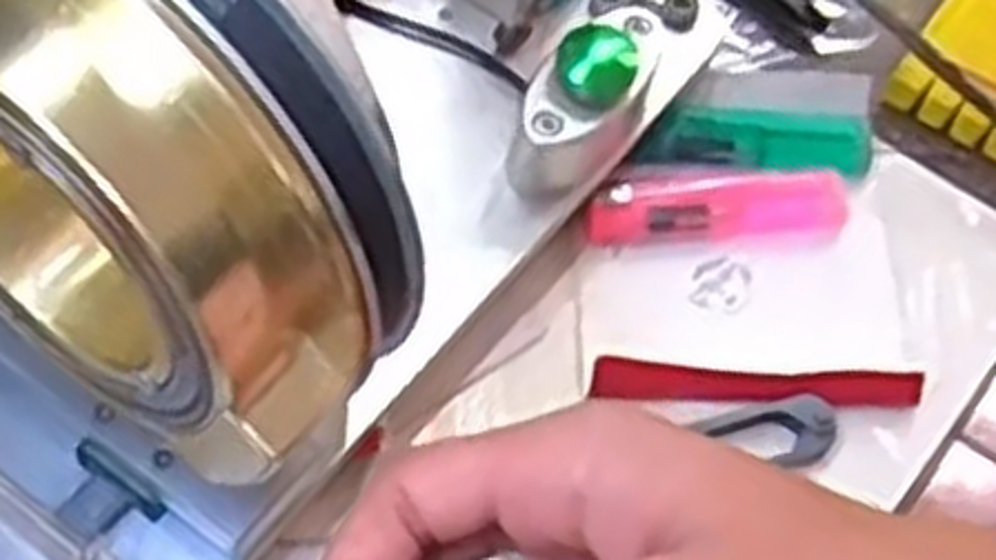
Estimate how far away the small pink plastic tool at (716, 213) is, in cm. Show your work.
Edges: (586, 215), (848, 197)
Actual size across the line of sight ~ 8.1 cm
Size in pixels = sqrt((848 - 586)**2 + (215 - 197)**2) = 263 px
Focal length ~ 1550 px
Depth = focal length * actual size / size in pixels = 1550 * 8.1 / 263 = 47.7 cm
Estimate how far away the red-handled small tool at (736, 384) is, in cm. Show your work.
Edges: (591, 375), (922, 394)
Actual size across the line of sight ~ 9.4 cm
Size in pixels = sqrt((922 - 591)**2 + (394 - 375)**2) = 332 px
Depth = focal length * actual size / size in pixels = 1550 * 9.4 / 332 = 43.9 cm
